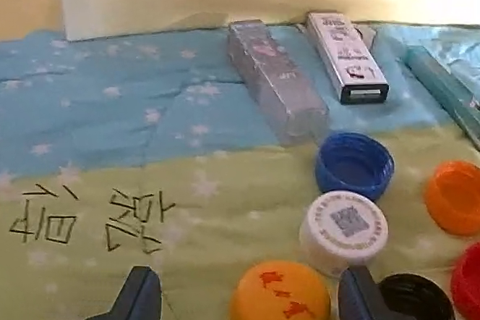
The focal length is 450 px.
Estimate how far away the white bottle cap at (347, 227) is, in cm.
15.9
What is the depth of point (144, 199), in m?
0.161
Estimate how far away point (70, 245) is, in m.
0.142
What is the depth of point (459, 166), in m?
0.169
